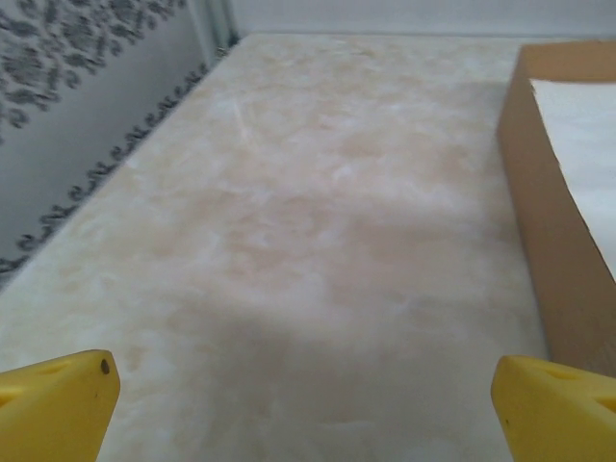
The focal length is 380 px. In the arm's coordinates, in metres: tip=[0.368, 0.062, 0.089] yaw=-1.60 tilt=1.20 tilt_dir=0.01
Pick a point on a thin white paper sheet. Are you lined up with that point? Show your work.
Thin white paper sheet: at (578, 111)
Where the gripper would land if it went straight down: (321, 449)
Offset right in the image: about 0.148 m
Offset up in the image: about 0.150 m
Image right, in the arm's axes = (cos(yaw), sin(yaw)) = (cos(-1.60), sin(-1.60)) = (-0.029, -1.000)
Image up, in the arm's axes = (-sin(yaw), cos(yaw)) = (1.000, -0.029)
Move = offset right * image right + offset up * image up = 0.148 * (-0.029, -1.000) + 0.150 * (1.000, -0.029) = (0.146, -0.152) m
New position = tip + move = (0.368, 0.062) + (0.146, -0.152) = (0.514, -0.090) m
Length of the move = sqrt(0.146^2 + (-0.152)^2) = 0.211 m
Lined up (within 0.02 m)? 0.211 >= 0.02, so no
